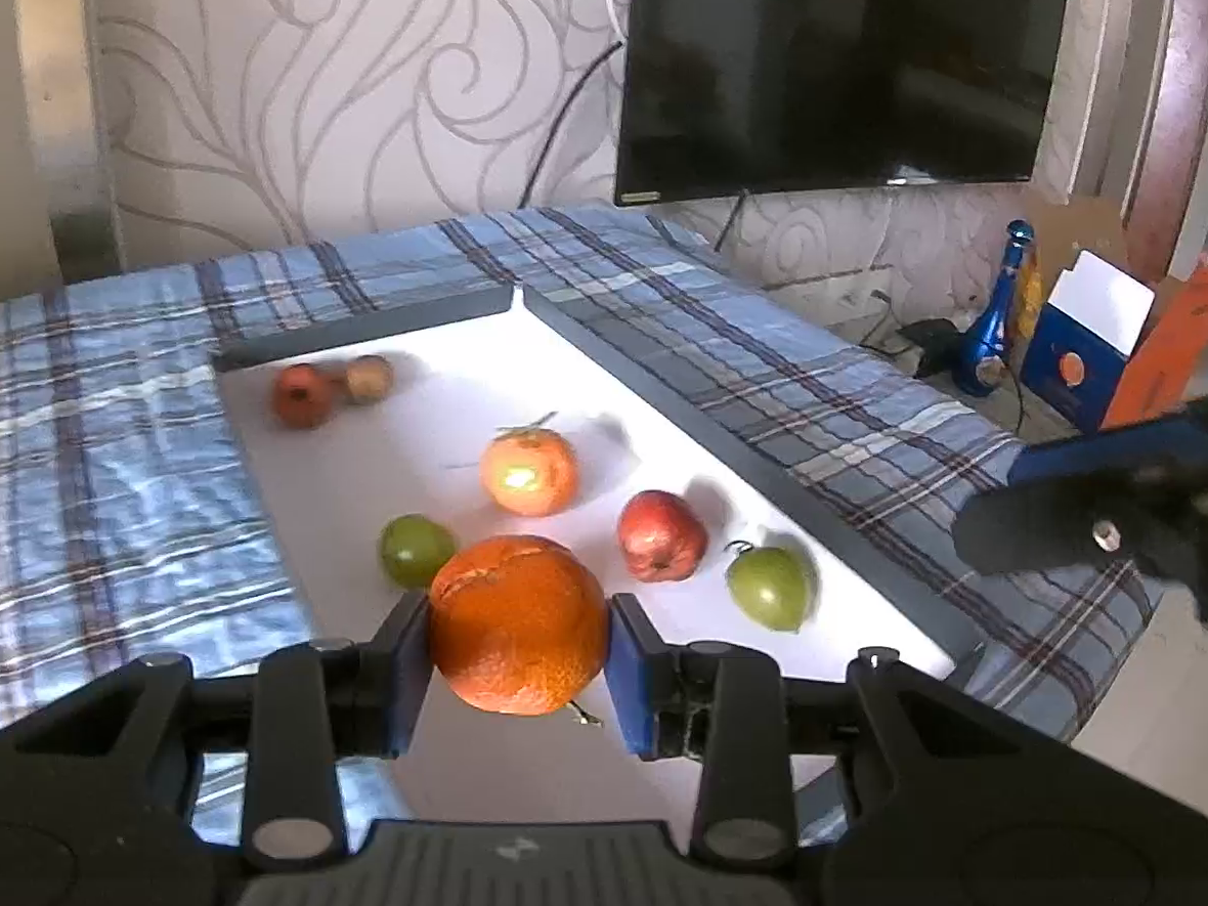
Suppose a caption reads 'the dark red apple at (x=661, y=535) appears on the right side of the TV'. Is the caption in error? Yes.
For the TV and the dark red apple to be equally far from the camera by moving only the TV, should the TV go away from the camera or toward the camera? Toward the camera.
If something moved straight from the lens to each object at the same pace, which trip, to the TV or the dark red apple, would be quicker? The dark red apple.
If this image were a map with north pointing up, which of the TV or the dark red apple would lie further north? The TV.
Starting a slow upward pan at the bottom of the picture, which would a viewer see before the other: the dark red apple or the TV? The dark red apple.
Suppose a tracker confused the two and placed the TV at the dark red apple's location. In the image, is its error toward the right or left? Left.
